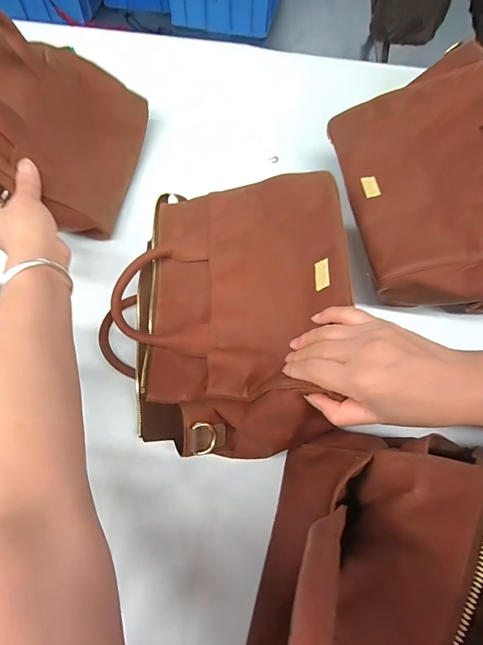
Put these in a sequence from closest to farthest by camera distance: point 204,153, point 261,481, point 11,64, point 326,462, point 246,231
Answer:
point 326,462
point 261,481
point 246,231
point 11,64
point 204,153

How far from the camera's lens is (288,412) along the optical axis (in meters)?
0.30

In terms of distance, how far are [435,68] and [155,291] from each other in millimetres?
413

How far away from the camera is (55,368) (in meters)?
0.25

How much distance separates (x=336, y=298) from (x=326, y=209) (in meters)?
0.09

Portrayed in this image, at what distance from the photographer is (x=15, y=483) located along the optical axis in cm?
18.6

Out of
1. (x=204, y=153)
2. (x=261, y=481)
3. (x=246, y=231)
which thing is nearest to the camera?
(x=261, y=481)

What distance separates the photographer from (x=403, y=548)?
198 mm

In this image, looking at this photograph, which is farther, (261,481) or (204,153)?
(204,153)

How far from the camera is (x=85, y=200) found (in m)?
0.41

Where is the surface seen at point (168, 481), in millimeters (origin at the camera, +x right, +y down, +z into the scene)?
(-69, 149, 330)

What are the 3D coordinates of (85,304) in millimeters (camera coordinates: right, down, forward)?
(-187, -22, 421)

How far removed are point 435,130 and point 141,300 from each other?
0.38 metres

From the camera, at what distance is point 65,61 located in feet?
1.51

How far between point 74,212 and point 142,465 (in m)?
0.28

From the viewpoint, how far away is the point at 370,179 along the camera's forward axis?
38.9 centimetres

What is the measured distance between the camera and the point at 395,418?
0.812 feet

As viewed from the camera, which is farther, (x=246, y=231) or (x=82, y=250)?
(x=82, y=250)

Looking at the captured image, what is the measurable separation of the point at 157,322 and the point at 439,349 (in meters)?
0.27

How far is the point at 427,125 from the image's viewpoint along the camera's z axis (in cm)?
39.0

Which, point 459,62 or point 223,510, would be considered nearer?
point 223,510

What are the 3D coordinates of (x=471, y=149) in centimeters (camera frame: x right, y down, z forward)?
(24.3, -18.3, 37.2)

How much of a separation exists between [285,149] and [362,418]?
452mm
